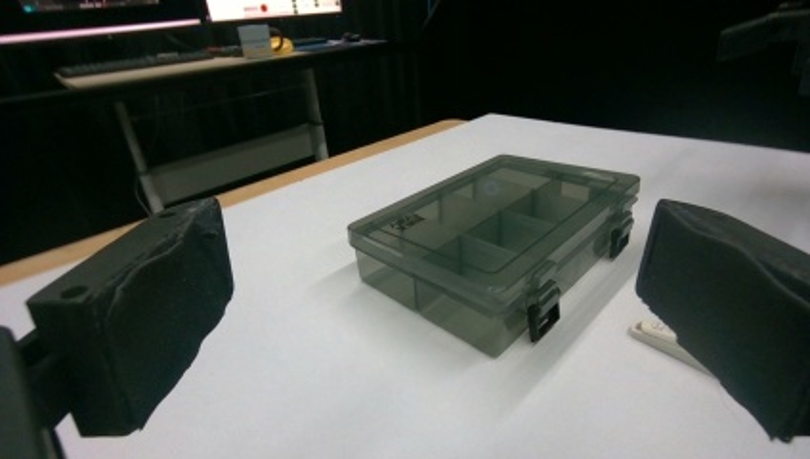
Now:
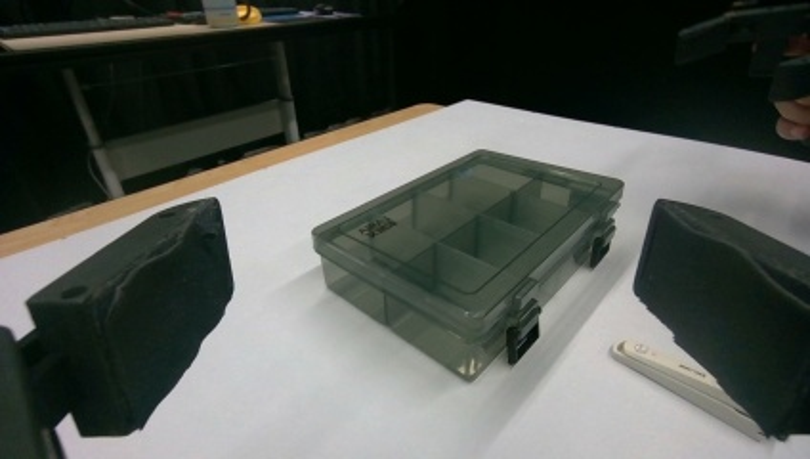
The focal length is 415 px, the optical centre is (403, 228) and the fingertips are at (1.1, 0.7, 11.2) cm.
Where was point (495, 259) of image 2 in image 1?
[516, 245]
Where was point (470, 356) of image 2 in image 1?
[494, 334]
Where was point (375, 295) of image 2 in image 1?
[406, 283]
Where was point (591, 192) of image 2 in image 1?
[607, 187]
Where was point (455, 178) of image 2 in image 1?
[479, 181]
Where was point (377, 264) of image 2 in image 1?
[408, 253]
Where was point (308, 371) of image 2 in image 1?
[344, 352]
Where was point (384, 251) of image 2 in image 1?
[414, 241]
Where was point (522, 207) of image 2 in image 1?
[543, 203]
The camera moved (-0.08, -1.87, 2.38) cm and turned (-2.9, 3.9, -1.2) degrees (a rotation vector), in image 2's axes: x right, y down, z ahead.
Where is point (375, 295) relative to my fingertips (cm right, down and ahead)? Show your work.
Same point in image 1: (406, 283)
Lens distortion: small
Corrected for the turn = (406, 283) rotated by (2.9, -3.9, 1.2) degrees = (377, 262)
Shift in y = 262 - 295 = -33 px
Pixels from centre = 262 - 228 = 34 px
Depth = (focal length * move down - pixels from centre * move ahead) / shift = (415 * (-1.87) - 34 * 2.38) / (-33) = (-776.05 - 80.92) / (-33) = -856.97 / (-33) = 26.0 cm
Right of the camera = (x - centre x) * depth / focal length = (375 - 403) * 26.0 / 415 = -1.8 cm
Down from the camera = (y - centre y) * depth / focal length = (295 - 228) * 26.0 / 415 = 4.2 cm
Offset = (right, down, depth) - fingertips = (-1.8, 4.2, 26.0) - (1.1, 0.7, 11.2) = (-2.9, 3.5, 14.8) cm
Would closing now pinch that exact spot? no
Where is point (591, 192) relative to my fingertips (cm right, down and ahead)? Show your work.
Same point in image 1: (607, 187)
Lens distortion: small
Corrected for the turn = (607, 187) rotated by (2.9, -3.9, 1.2) degrees = (575, 171)
Shift in y = 171 - 192 = -21 px
Pixels from centre = 171 - 228 = -57 px
Depth = (focal length * move down - pixels from centre * move ahead) / shift = (415 * (-1.87) - (-57) * 2.38) / (-21) = (-776.05 - (-135.66)) / (-21) = -640.39 / (-21) = 30.5 cm
Right of the camera = (x - centre x) * depth / focal length = (591 - 403) * 30.5 / 415 = 13.8 cm
Down from the camera = (y - centre y) * depth / focal length = (192 - 228) * 30.5 / 415 = -2.6 cm
Offset = (right, down, depth) - fingertips = (13.8, -2.6, 30.5) - (1.1, 0.7, 11.2) = (12.7, -3.3, 19.3) cm
Would closing now pinch that exact spot? no
